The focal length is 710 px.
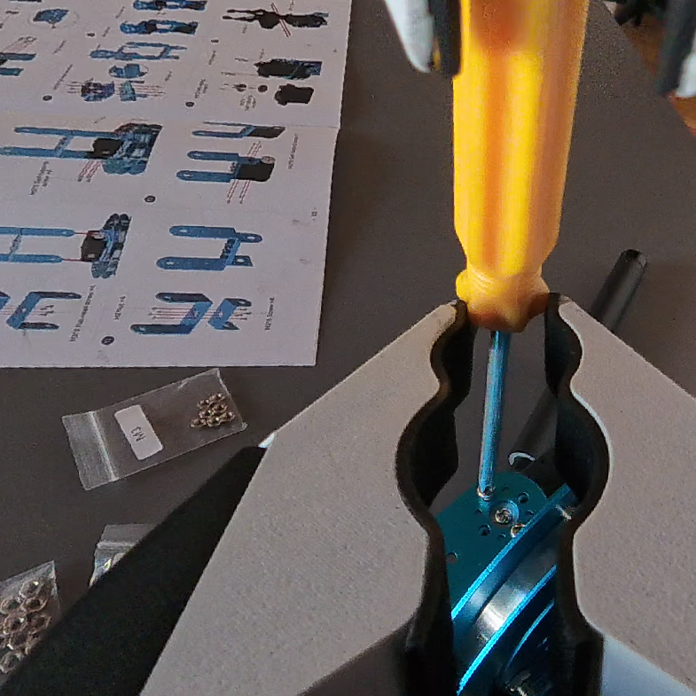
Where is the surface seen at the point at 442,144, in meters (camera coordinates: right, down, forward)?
(0.068, -0.131, 0.470)

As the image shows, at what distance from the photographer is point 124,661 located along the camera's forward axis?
7.4 centimetres

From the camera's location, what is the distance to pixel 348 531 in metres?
0.084

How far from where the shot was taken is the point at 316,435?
0.331ft

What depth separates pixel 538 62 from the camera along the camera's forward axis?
0.296 feet

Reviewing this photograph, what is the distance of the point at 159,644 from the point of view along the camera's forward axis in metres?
0.075

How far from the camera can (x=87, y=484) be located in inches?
12.26

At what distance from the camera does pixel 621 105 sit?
1.646 feet

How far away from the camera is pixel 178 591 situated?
0.081 metres

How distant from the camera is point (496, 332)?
5.54 inches
